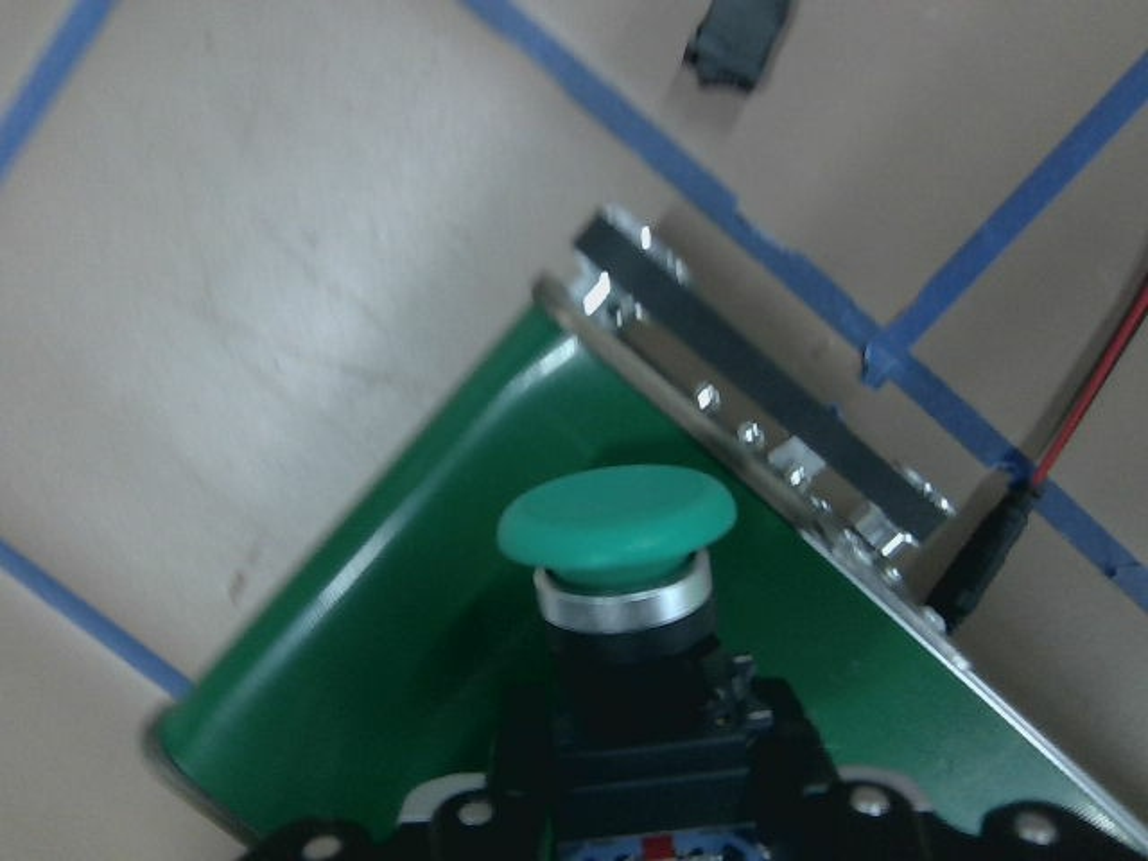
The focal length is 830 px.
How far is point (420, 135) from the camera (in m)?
0.241
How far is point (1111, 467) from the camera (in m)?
0.252
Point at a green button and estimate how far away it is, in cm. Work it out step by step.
Location: (616, 528)
Edge pixels: (499, 528), (729, 528)
Apparent size = 729 − 499 = 230 px
Actual size ≈ 4.2 cm
Depth = focal length × actual size ÷ apparent size = 830 × 4.2 ÷ 230 = 15.2 cm
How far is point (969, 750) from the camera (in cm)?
19.4
